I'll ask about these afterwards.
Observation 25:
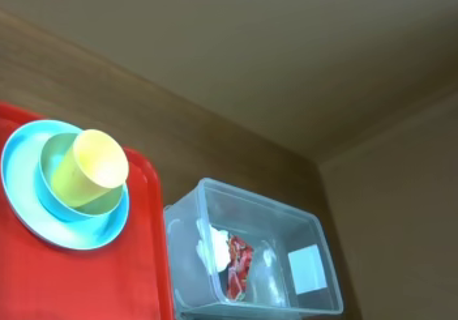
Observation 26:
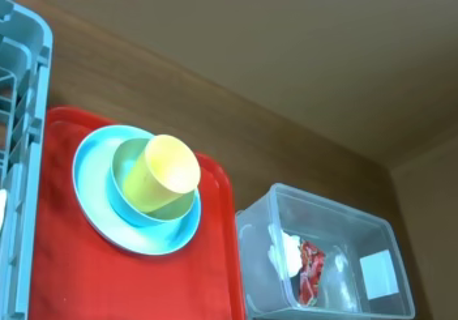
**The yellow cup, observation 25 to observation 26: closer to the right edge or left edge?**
Right edge.

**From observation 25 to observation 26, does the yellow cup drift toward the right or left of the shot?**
Right.

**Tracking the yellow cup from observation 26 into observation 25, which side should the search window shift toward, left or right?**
Left.

